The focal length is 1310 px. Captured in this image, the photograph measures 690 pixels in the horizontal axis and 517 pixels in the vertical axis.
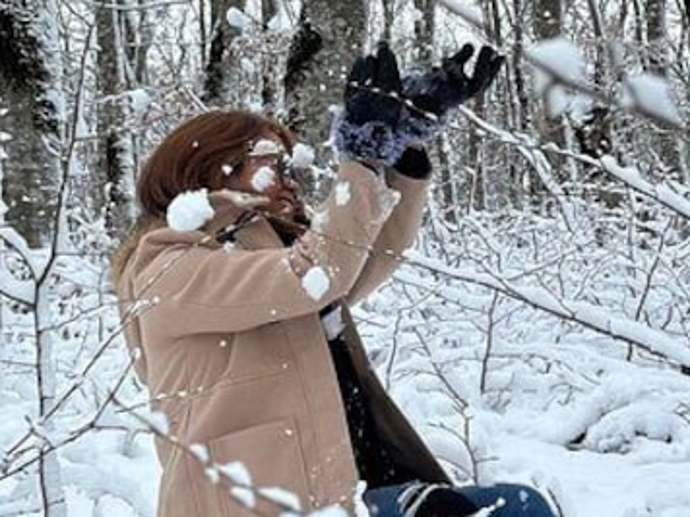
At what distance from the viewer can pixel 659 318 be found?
5.15 metres

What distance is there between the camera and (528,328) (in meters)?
5.18

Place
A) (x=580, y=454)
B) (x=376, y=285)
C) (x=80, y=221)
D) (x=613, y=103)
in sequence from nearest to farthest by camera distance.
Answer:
1. (x=613, y=103)
2. (x=376, y=285)
3. (x=580, y=454)
4. (x=80, y=221)

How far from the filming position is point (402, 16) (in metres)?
19.4

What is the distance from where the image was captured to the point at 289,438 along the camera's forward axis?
235 centimetres

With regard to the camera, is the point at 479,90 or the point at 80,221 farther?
the point at 80,221

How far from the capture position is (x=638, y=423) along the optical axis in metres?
3.93

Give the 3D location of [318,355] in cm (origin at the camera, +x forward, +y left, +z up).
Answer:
(243, 5, -18)

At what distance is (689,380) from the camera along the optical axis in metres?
3.80

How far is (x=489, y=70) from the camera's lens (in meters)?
2.27

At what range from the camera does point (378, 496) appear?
7.66 ft

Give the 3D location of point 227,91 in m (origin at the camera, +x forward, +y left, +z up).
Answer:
(8.95, 0.81, 1.15)

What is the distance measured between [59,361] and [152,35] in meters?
12.7

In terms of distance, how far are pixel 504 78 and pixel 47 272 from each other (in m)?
13.3

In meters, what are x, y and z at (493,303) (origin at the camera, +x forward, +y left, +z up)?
(3.38, -0.38, -0.11)

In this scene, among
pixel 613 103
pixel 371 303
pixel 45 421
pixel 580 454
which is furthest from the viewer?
pixel 371 303

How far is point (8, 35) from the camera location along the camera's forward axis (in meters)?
5.69

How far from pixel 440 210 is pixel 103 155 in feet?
12.0

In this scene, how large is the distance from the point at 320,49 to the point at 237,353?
2408mm

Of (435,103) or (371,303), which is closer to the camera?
(435,103)

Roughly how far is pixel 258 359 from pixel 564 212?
270 cm

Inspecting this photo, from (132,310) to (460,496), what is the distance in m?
0.76

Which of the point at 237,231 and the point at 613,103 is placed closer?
the point at 613,103
